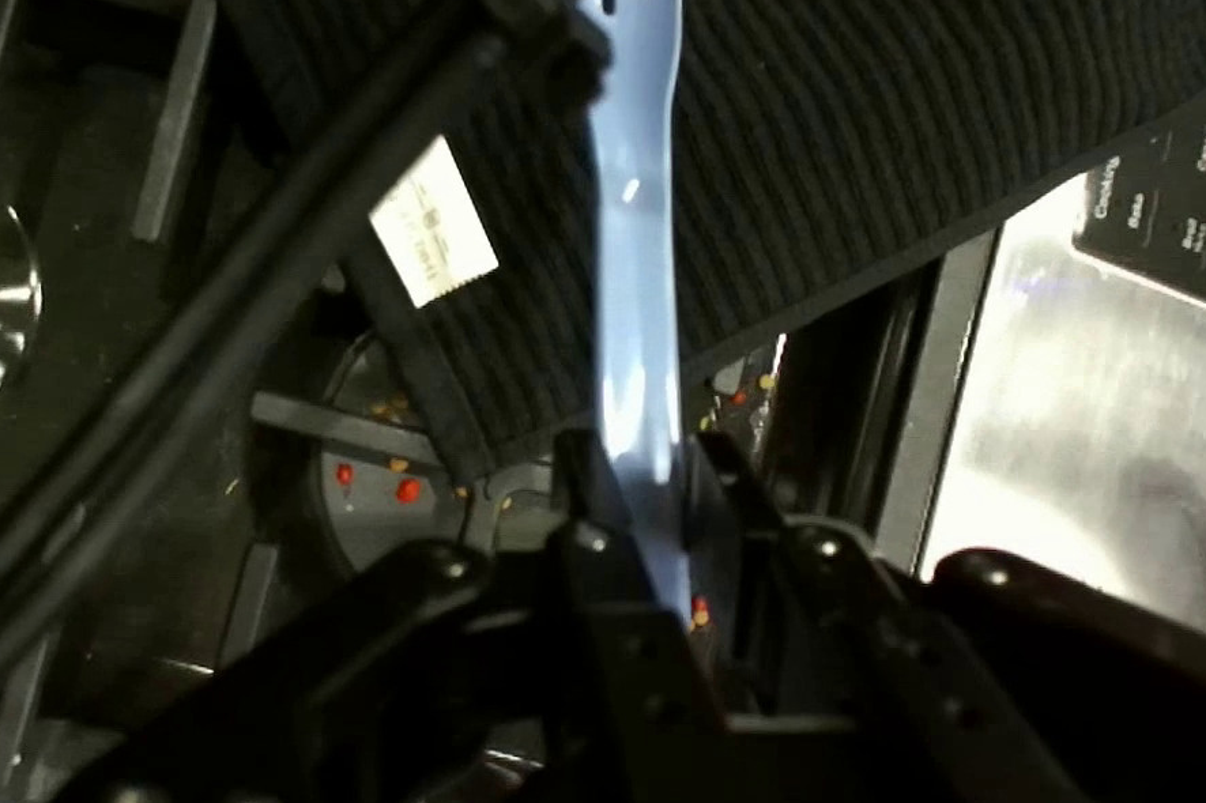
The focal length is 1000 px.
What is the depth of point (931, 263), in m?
0.30
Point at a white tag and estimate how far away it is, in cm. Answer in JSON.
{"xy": [428, 225], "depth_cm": 28.1}
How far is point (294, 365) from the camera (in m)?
0.35
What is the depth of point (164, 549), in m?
0.36
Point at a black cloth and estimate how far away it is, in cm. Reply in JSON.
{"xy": [937, 48], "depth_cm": 28.6}
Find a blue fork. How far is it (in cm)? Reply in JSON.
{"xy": [628, 4], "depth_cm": 18.4}
